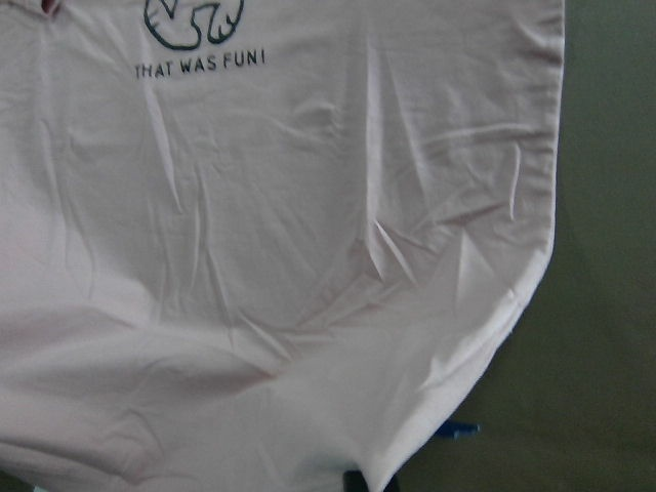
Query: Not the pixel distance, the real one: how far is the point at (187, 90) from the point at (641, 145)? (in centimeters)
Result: Around 30.6 centimeters
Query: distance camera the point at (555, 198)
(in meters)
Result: Around 0.276 meters
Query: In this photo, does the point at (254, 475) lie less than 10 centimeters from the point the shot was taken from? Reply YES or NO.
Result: NO
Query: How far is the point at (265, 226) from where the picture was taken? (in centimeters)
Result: Around 32.7 centimeters
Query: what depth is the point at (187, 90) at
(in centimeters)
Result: Around 36.3 centimeters
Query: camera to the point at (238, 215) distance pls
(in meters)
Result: Around 0.334 meters
